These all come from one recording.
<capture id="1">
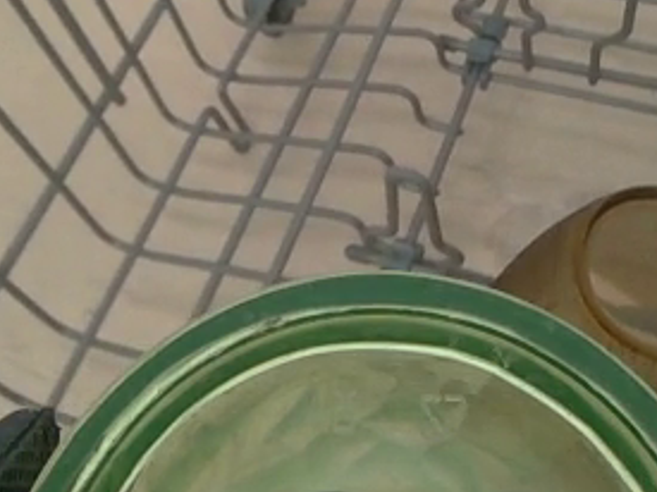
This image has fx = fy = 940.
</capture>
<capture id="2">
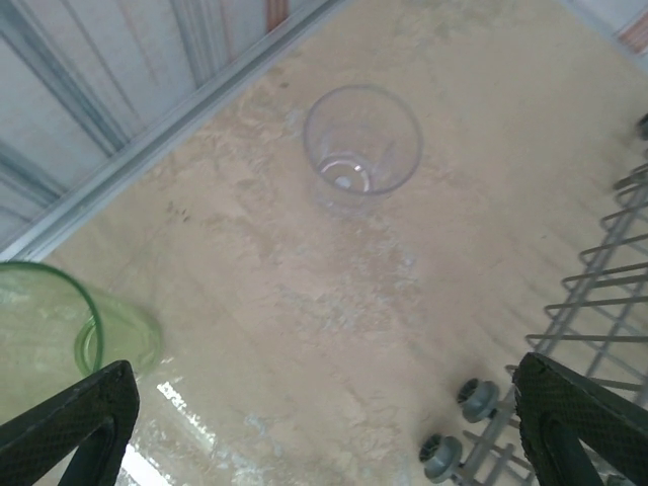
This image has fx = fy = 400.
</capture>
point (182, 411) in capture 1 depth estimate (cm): 9.2
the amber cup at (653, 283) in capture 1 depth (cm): 23.3
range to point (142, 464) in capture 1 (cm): 9.0
